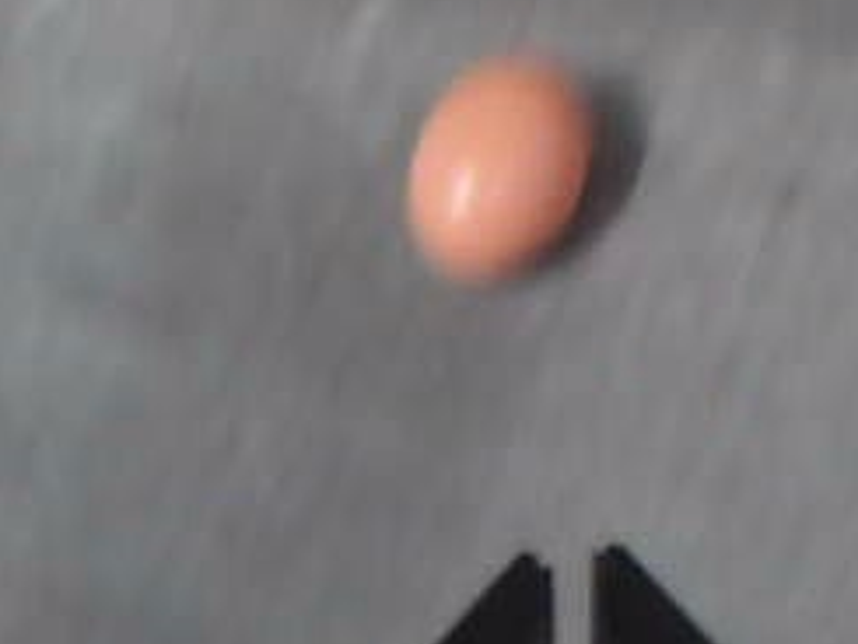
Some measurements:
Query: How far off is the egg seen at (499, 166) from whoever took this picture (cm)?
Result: About 37.7 centimetres
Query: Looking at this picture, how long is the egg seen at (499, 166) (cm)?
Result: About 6.0 centimetres
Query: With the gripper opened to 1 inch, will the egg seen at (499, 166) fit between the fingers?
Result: No
